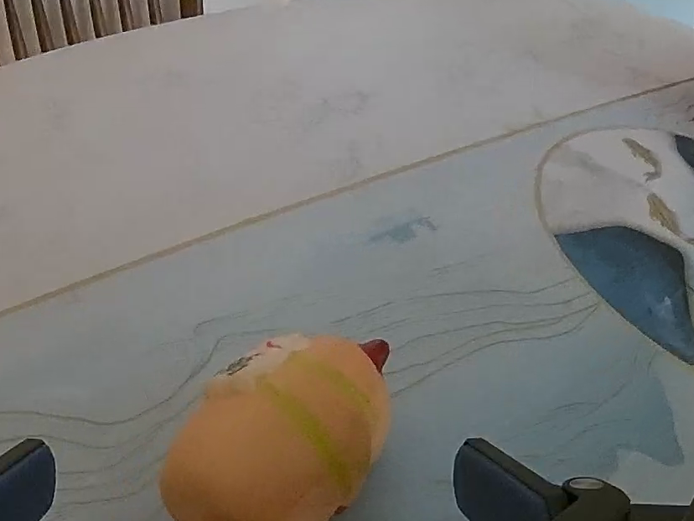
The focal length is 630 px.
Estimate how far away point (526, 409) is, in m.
0.20
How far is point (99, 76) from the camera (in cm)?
43.5
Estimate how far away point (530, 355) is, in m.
0.22
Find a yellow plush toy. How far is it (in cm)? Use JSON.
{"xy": [283, 441], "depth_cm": 14.8}
